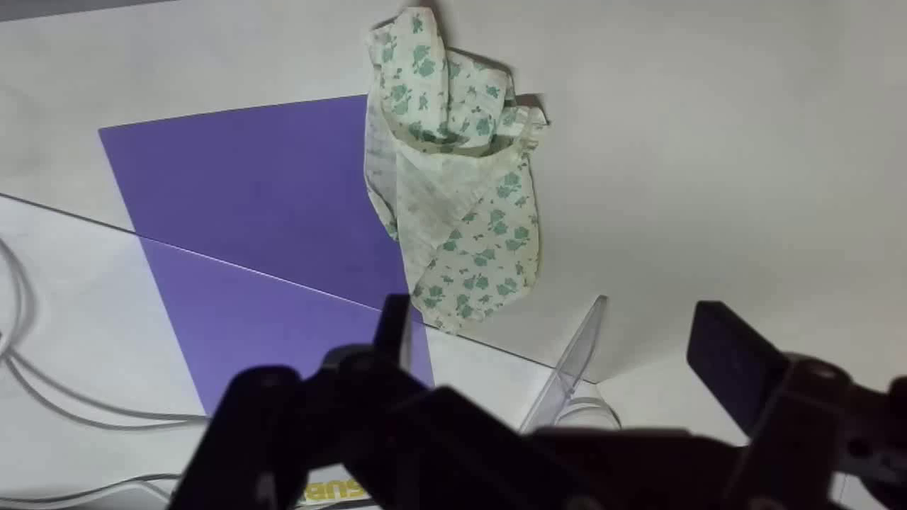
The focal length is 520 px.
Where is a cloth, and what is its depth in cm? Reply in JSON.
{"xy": [451, 135], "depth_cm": 47.1}
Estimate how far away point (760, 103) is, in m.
0.496
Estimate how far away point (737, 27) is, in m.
0.467
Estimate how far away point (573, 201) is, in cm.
52.2
